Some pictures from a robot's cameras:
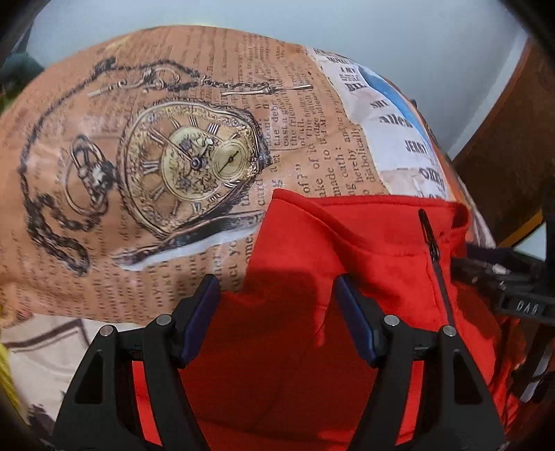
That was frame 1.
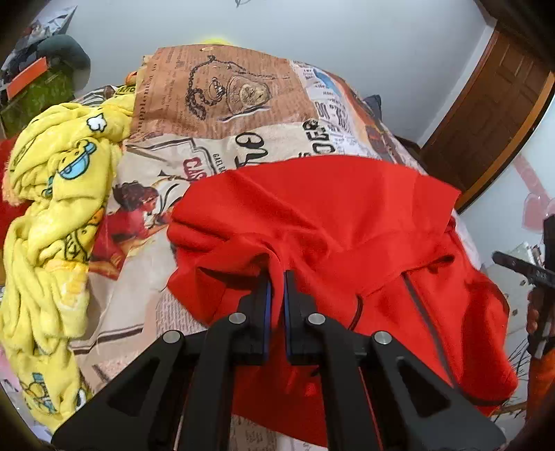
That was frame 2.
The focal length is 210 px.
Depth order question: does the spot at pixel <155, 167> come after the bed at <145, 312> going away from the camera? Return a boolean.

true

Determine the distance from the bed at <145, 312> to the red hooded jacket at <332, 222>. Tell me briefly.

22.8cm or so.

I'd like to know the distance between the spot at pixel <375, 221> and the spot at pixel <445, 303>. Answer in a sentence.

The distance is about 14.6cm.

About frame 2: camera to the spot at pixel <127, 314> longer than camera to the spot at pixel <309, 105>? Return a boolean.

false

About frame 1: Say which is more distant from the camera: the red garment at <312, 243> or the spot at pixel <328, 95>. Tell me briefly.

The spot at pixel <328, 95>, I'd say.

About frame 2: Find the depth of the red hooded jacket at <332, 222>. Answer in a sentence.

I'd say 22.8cm.

